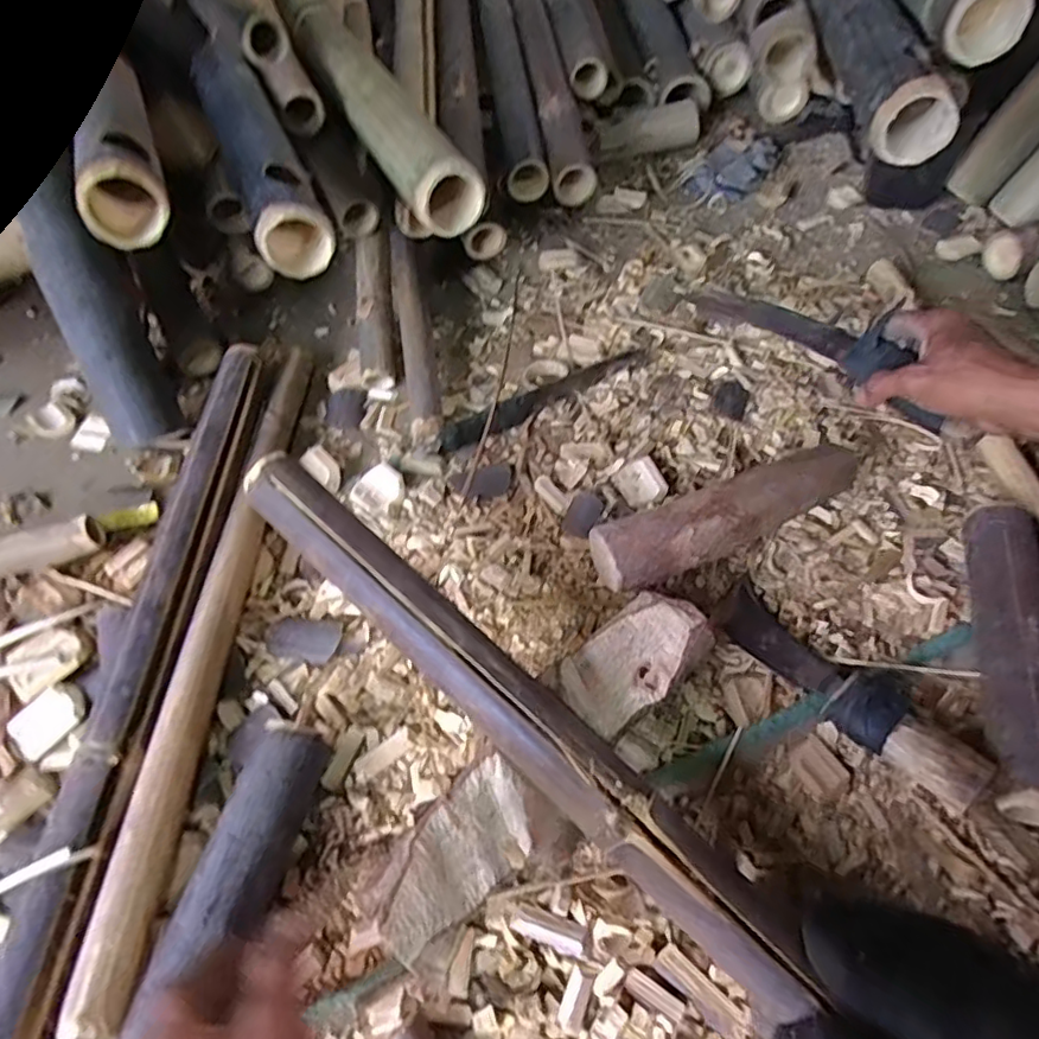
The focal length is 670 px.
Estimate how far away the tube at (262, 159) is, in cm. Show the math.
Edge pixels: (202, 45), (315, 277)
Real size ≈ 26.3 cm
Size in pixels = √((315 − 202)² + (277 − 45)²) = 258 px
Depth = focal length × real size ÷ size in pixels = 670 × 26.3 ÷ 258 = 68.3 cm
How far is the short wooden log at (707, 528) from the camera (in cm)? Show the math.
Edge pixels: (594, 567), (858, 470)
Real size ≈ 26.1 cm
Size in pixels = √((858 − 594)² + (567 − 470)²) = 281 px
Depth = focal length × real size ÷ size in pixels = 670 × 26.1 ÷ 281 = 62.2 cm
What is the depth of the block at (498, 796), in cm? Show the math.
Edge pixels: (697, 609), (391, 955)
Real size ≈ 35.7 cm
Size in pixels = √((697 − 391)² + (955 − 609)²) = 462 px
Depth = focal length × real size ÷ size in pixels = 670 × 35.7 ÷ 462 = 51.8 cm
